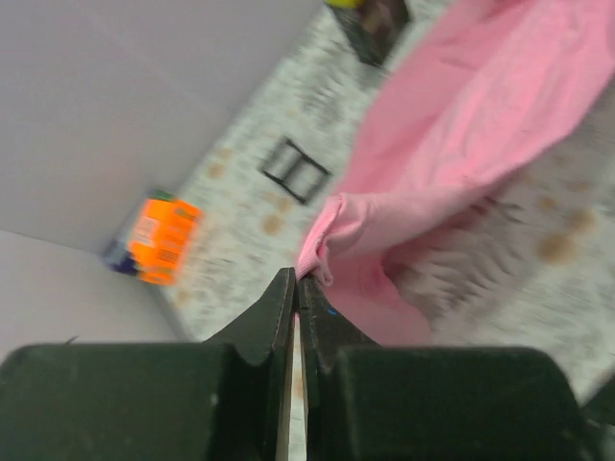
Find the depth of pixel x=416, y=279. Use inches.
That's 19.7 in.
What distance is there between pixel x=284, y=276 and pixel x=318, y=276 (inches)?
Just about 0.5 in.
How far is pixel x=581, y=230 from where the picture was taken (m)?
0.422 m from the camera.
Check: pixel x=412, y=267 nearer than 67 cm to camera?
Yes
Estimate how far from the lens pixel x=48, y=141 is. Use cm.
Looks like 60.8 cm.
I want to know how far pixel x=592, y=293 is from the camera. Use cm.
The depth is 40.3 cm.
